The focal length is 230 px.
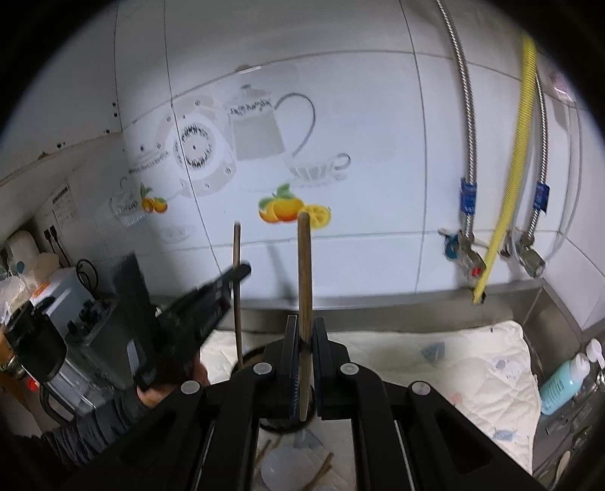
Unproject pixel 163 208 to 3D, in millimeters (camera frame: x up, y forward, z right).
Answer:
(88, 335, -237)

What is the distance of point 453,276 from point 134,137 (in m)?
0.578

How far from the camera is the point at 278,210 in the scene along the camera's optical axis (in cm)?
31.4

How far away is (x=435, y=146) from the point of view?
0.233 m

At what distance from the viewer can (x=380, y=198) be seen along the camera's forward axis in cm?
28.5

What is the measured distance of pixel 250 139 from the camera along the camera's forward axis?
0.264 meters

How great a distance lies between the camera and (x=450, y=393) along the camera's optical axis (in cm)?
27.9

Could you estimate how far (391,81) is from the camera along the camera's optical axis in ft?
0.655

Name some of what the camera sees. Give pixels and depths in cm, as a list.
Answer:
- quilted cloth [473, 363]: 30.4 cm

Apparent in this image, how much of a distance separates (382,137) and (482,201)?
0.575 feet

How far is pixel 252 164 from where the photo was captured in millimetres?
282

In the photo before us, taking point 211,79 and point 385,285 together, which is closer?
point 211,79

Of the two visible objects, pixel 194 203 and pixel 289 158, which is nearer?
pixel 289 158

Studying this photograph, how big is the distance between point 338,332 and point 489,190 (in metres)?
0.338

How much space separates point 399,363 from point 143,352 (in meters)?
0.374

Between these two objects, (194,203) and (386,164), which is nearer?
(386,164)

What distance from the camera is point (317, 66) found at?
0.666ft

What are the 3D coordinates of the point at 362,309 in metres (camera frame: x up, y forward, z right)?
(-0.078, 0.356, 0.094)
